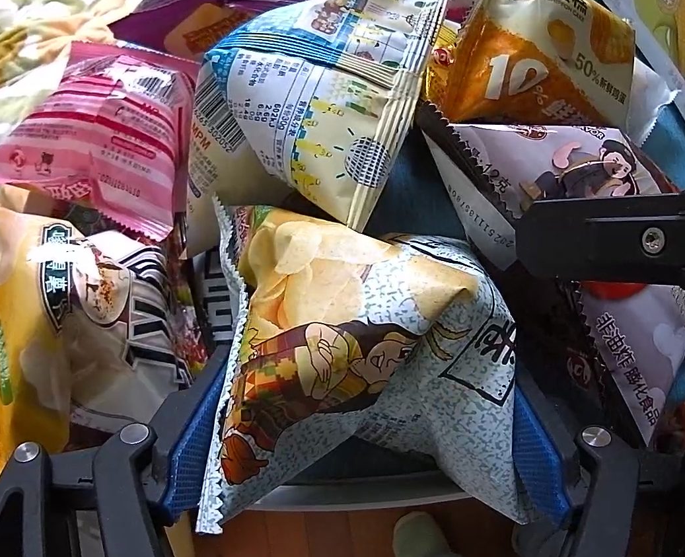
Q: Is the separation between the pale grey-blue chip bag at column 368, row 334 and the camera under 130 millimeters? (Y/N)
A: Y
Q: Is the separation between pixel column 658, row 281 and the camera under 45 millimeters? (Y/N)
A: N
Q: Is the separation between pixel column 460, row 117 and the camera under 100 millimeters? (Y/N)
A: N
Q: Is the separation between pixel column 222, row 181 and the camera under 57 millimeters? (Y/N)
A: N
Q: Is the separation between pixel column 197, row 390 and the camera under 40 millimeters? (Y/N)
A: N
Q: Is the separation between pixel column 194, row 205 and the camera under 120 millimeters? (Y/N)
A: N
